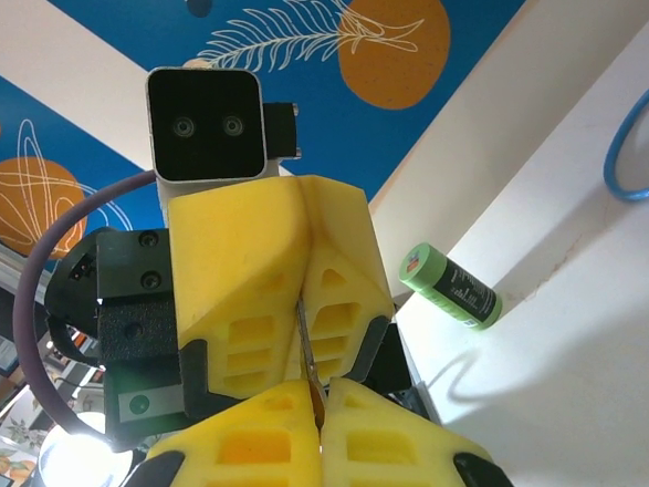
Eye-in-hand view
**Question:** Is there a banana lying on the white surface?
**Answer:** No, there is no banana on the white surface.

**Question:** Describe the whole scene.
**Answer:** A robot gripper with yellow, slotted fingers fills the middle of the view, with a dark square camera module behind it and a purple cable curving along the left. To the right is a white surface with a small cylindrical container and part of a blue loop. Behind it all is a blue backdrop with orange shapes and white line drawings, and a bright light shows at the lower left.

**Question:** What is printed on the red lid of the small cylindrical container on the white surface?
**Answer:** The container's lid is green, not red, and it has a small mark on it that is hard to make out.

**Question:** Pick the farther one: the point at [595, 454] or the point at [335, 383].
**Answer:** point at [595, 454]

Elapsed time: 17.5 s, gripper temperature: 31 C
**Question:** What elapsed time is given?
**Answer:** 17.5 s

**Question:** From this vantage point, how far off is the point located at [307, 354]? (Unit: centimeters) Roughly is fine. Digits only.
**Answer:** 9

